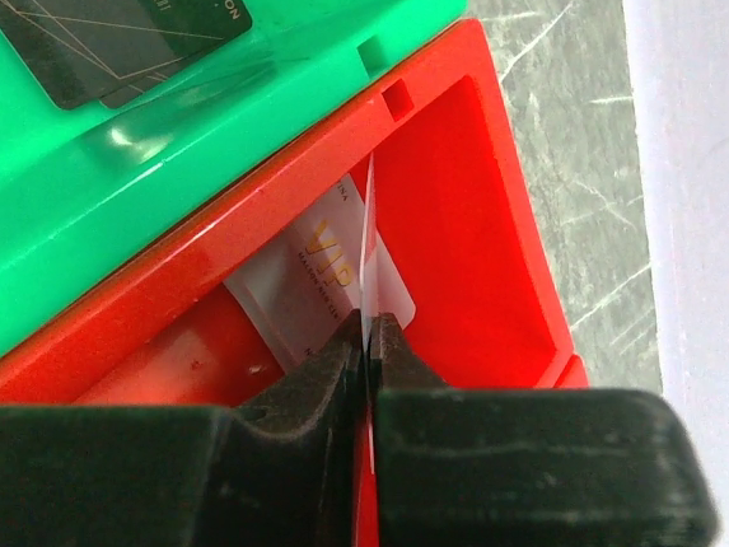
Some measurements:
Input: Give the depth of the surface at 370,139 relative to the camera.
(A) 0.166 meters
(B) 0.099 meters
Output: B
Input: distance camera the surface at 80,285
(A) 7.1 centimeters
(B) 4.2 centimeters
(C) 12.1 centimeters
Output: A
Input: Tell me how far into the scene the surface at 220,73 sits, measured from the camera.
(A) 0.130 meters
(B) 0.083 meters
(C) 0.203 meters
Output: A
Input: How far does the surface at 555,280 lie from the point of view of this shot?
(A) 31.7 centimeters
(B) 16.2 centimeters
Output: A
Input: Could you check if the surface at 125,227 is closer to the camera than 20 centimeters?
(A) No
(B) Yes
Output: B
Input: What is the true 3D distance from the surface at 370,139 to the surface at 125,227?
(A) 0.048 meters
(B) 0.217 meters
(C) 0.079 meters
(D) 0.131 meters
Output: A
